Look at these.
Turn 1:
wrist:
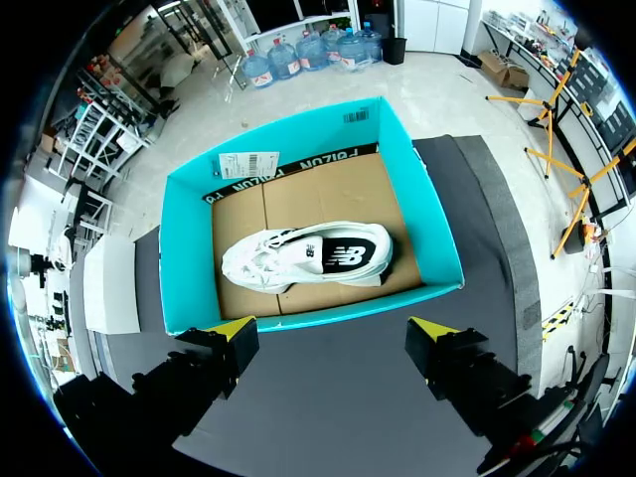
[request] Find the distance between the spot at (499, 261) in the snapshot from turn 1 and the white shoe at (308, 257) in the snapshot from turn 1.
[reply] 36.1 cm
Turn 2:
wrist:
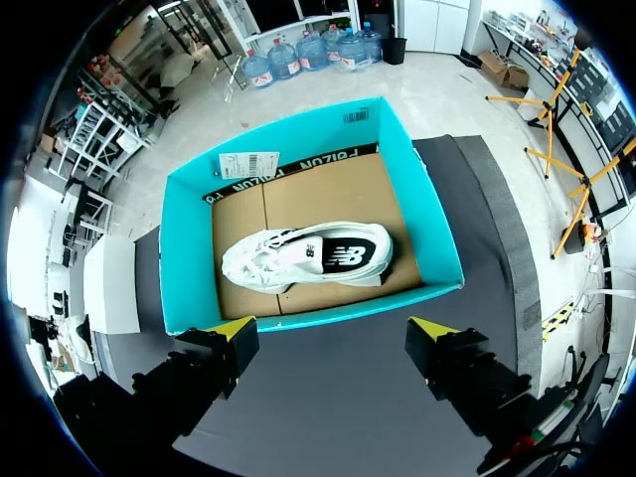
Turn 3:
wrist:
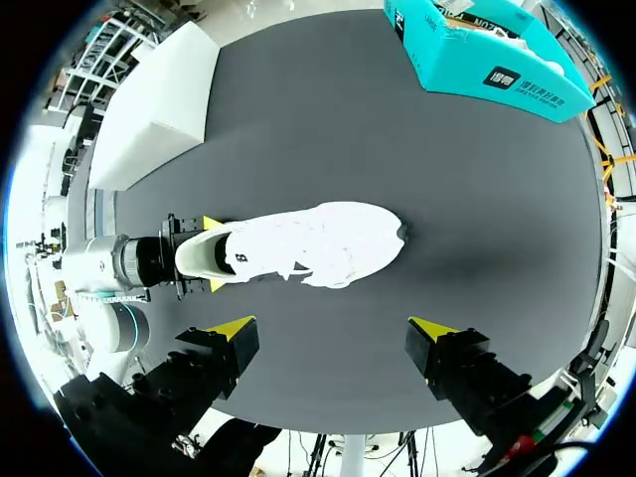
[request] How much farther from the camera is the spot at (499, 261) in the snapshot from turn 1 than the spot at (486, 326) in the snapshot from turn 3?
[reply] 4.1 cm
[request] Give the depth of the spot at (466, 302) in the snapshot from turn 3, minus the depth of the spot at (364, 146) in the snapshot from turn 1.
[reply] -9.0 cm
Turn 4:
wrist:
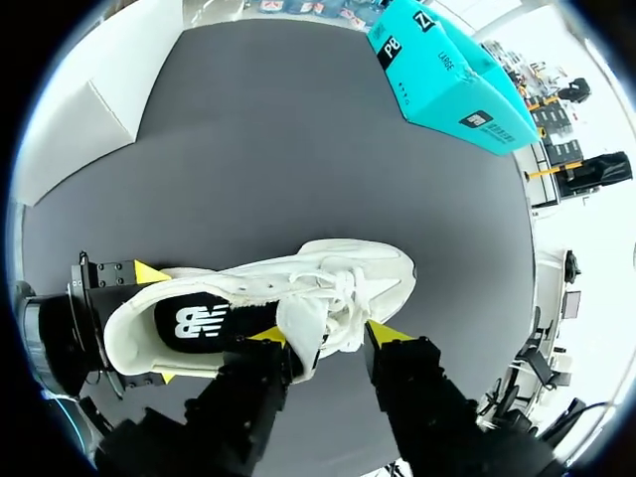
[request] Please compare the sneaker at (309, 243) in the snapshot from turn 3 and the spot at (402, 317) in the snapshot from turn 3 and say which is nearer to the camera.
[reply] The sneaker at (309, 243) in the snapshot from turn 3
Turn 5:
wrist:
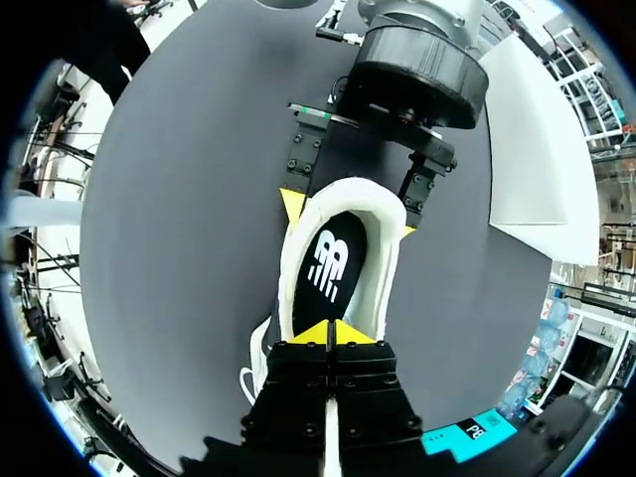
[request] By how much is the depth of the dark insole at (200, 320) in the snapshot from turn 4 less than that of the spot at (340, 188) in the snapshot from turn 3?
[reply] 13.8 cm
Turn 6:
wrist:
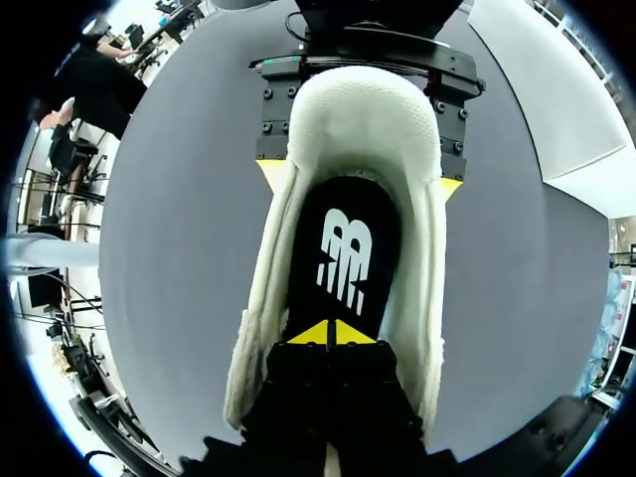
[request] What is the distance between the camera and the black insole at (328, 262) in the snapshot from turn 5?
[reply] 17.6 cm
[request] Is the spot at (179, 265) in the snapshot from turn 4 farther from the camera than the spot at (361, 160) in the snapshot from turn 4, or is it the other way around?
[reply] The spot at (361, 160) in the snapshot from turn 4
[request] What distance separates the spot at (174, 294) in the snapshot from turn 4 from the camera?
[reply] 11.0 cm
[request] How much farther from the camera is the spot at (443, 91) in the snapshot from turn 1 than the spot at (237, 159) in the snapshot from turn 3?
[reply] 103.0 cm
